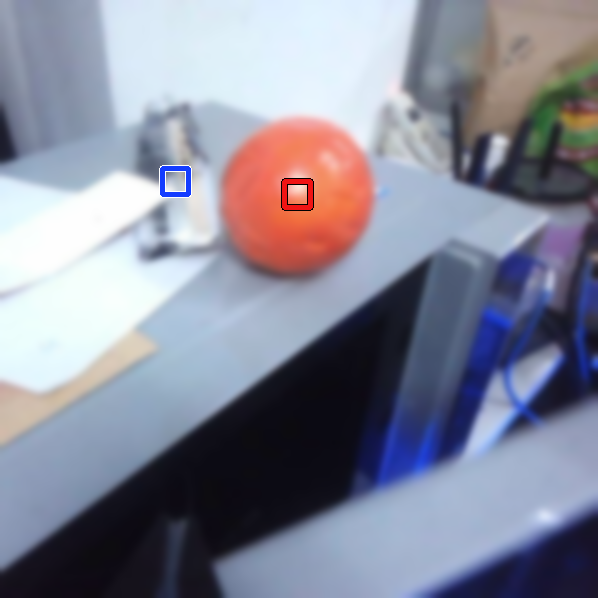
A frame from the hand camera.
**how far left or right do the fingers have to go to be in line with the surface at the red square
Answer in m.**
0.036 right

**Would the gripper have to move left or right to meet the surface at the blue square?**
left

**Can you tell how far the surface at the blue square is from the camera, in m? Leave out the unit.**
0.362

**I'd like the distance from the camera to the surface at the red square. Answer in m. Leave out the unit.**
0.252

